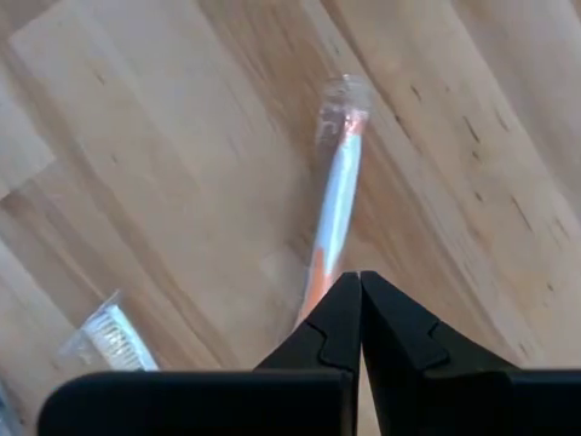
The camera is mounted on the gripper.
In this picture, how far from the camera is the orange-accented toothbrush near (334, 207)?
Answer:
About 172 millimetres from the camera.
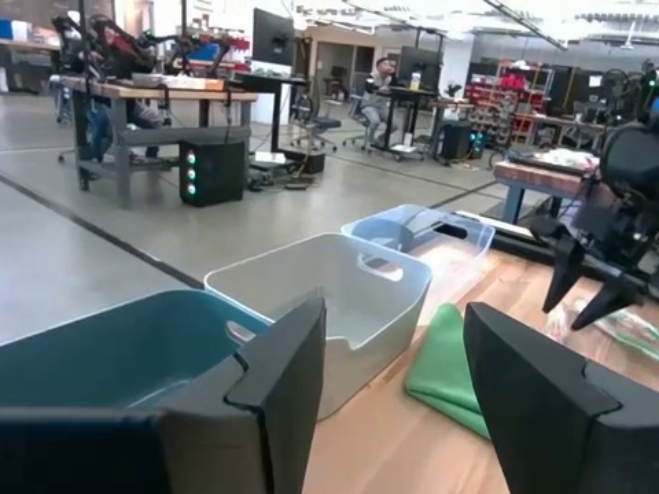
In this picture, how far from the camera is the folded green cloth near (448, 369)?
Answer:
About 394 millimetres from the camera.
